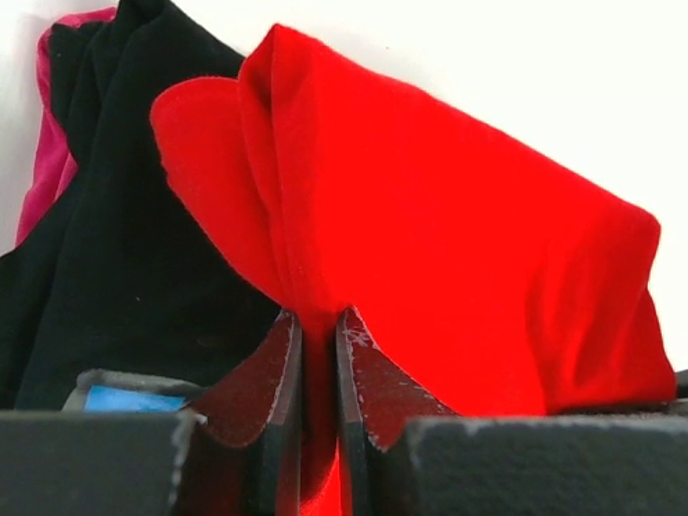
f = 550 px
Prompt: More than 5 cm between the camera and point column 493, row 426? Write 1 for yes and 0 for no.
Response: 0

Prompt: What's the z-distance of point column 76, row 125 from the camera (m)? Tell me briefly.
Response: From where the picture was taken, point column 76, row 125 is about 0.204 m away.

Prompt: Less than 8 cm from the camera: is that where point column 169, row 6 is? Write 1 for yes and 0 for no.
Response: 0

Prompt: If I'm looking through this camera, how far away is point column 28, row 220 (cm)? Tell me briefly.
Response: Along the camera's viewing axis, point column 28, row 220 is 24.3 cm out.

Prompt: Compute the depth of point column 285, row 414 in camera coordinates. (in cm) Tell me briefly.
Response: In this image, the depth of point column 285, row 414 is roughly 7.8 cm.

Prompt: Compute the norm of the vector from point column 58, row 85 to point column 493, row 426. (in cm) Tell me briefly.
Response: The 3D distance between point column 58, row 85 and point column 493, row 426 comes to 22.8 cm.

